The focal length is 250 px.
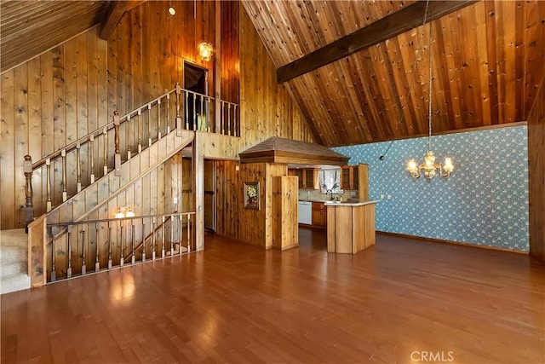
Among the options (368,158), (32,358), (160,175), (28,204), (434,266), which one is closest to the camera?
(32,358)

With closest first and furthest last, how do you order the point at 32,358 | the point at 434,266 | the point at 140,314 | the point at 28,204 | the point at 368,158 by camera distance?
the point at 32,358
the point at 140,314
the point at 28,204
the point at 434,266
the point at 368,158

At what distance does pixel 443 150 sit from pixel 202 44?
22.3 ft

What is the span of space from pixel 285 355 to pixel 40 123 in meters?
5.72

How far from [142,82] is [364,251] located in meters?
6.54

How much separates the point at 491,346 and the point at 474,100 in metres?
5.24

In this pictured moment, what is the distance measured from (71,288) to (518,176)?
28.8ft

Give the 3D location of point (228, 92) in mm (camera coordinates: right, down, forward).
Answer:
(-1301, -2653, 7430)

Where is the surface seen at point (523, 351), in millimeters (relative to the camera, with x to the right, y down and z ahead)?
(2322, 1569, 2318)

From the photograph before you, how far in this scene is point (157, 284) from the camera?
383 cm

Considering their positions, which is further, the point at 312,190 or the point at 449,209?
the point at 312,190

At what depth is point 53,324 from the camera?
2.73 metres

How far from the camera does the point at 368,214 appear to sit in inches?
246

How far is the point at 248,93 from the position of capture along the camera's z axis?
7141 millimetres

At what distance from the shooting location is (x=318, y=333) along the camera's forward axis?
258 centimetres

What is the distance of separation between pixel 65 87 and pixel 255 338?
5740 mm

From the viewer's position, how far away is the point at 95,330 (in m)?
2.62

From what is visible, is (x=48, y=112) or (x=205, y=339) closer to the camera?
(x=205, y=339)

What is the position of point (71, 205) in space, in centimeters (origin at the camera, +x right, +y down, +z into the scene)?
(-341, 39, 426)

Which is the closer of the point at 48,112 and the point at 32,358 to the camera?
the point at 32,358

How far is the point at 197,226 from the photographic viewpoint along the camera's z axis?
5.71 meters

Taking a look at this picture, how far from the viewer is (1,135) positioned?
4.31m

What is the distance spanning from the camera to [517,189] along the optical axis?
220 inches
